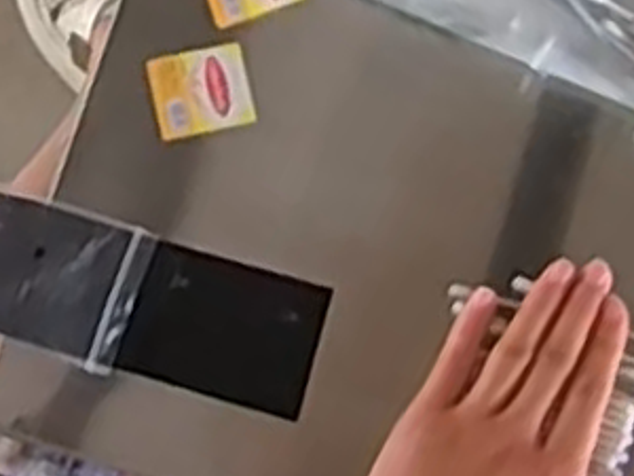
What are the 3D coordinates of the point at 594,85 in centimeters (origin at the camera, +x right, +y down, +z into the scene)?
(12.9, -7.0, 59.4)

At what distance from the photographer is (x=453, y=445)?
1.750 ft

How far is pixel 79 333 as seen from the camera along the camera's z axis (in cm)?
56.1

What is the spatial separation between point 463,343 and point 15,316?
19.6cm

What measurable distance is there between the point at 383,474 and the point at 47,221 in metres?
0.185

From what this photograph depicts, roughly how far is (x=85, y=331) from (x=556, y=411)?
0.676 ft

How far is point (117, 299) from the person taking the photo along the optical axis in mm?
566

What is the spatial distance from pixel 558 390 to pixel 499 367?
0.027 metres

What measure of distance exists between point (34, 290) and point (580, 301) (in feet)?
0.786

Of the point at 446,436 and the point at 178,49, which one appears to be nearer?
the point at 446,436

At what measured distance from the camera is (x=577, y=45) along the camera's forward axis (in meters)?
0.590

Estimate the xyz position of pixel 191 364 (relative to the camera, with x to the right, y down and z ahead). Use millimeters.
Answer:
(-56, 56, 569)

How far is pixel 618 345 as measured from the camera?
0.555 metres

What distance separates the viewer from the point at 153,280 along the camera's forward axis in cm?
57.1

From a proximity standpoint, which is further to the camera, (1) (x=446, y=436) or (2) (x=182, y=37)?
(2) (x=182, y=37)

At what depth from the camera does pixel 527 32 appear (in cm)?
59.3

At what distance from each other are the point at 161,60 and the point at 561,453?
0.833 feet

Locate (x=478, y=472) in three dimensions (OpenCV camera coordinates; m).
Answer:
(0.067, 0.097, 0.527)

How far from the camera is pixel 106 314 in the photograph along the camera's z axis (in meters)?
0.563

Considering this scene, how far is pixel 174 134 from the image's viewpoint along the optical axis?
0.591 m
